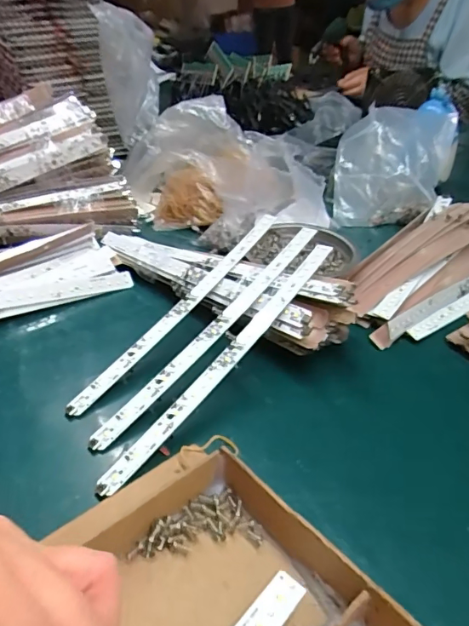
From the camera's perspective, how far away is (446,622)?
0.25 metres

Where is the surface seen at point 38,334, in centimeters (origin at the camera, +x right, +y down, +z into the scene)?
(-18.2, 2.0, 43.9)

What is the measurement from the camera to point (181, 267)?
486mm

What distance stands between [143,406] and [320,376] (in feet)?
0.51

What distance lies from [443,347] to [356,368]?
0.307ft

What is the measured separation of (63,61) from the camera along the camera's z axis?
758mm

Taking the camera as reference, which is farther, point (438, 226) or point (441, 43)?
point (441, 43)

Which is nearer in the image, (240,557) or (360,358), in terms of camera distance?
(240,557)

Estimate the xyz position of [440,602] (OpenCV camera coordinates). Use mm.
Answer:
(112, 158, 259)

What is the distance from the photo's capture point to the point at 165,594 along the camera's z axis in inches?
10.08

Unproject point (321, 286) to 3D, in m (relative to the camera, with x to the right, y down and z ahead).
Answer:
(0.074, -0.023, 0.407)

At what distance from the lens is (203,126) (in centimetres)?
67.3

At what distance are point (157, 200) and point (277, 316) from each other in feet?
1.29

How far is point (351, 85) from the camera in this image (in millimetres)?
1186

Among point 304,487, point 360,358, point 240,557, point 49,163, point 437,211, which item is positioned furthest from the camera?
point 437,211

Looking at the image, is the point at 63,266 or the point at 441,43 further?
the point at 441,43

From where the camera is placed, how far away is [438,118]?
2.339 feet

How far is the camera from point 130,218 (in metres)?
0.58

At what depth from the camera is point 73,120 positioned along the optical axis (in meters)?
0.62

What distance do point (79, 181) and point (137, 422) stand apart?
353mm

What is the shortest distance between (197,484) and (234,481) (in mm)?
23

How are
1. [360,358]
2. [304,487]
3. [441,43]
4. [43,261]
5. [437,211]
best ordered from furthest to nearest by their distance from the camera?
[441,43] → [437,211] → [43,261] → [360,358] → [304,487]
